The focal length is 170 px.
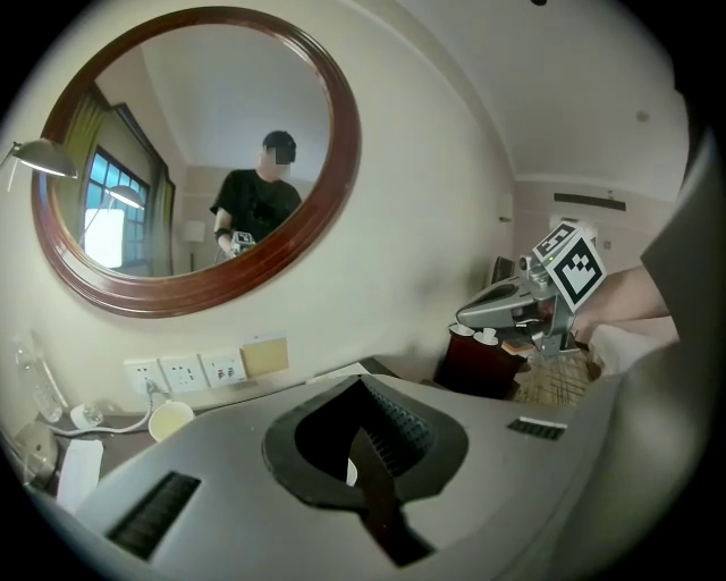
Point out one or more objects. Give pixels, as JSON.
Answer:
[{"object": "cream cup", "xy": [171, 421]}]

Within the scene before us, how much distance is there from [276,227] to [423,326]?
74.2 cm

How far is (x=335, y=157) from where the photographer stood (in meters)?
0.351

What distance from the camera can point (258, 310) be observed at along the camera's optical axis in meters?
0.339

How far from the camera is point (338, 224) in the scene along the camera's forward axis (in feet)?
1.358

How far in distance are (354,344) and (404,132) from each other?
747 millimetres

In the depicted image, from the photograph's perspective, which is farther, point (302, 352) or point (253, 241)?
point (302, 352)

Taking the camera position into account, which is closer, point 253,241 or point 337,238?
point 253,241

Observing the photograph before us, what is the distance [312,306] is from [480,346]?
0.928m

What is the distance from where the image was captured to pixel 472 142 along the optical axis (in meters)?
0.824

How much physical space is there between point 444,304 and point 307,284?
77.1cm

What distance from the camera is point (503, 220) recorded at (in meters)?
1.571

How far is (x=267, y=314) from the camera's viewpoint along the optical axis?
1.161ft

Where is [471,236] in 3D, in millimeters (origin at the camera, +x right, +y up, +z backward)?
(731, 324, -969)

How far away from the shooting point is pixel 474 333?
0.889m

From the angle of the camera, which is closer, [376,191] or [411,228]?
[376,191]

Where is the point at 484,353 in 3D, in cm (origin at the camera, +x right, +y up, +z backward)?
(70.2, -37.1, -78.9)

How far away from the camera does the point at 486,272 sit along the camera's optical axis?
136.7 cm
